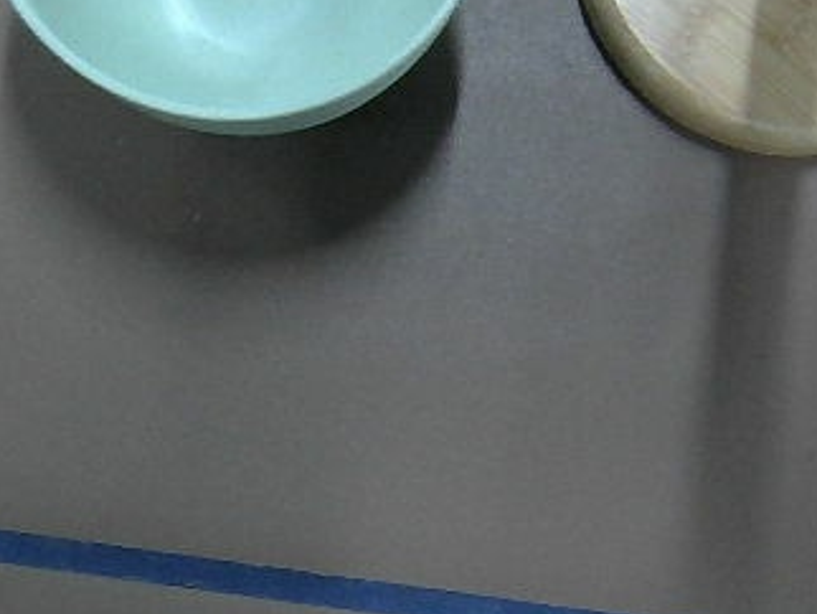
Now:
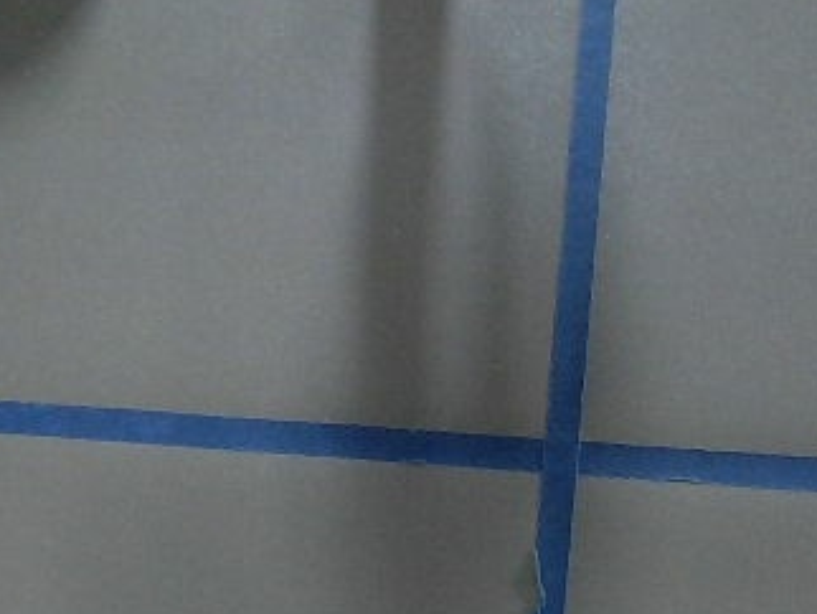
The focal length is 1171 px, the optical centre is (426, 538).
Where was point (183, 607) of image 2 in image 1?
out of view
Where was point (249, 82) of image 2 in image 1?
[592, 270]
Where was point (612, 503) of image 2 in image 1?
out of view
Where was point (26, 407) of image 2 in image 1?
[351, 583]
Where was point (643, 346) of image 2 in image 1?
out of view
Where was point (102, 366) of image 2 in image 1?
[430, 547]
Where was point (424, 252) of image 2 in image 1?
[758, 456]
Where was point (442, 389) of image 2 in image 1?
[769, 593]
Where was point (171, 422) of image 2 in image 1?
[498, 608]
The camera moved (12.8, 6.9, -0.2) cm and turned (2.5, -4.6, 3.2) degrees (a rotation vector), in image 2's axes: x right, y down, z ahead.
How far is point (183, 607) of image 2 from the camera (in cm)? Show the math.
Match in image 1: out of view, so can't triangulate
Depth: about 34.8 cm
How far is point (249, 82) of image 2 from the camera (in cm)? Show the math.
Match in image 1: (592, 270)
Lens distortion: small
Corrected for the turn = (592, 270) rotated by (-2.5, 4.6, -3.2) degrees = (673, 308)
Parallax in x = 673 - 249 = 424 px
Pixels from centre = 673 - 426 = 247 px
Depth = (focal length * move right - pixels from centre * move ahead) / parallax = (1171 * 12.8 - 247 * (-0.2)) / 424 = (14988.8 - (-49.4)) / 424 = 15038.2 / 424 = 35.5 cm
